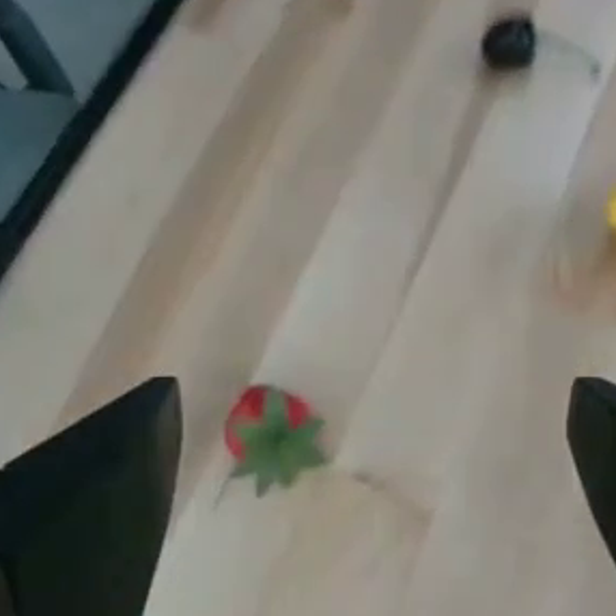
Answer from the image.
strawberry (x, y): (270, 427)
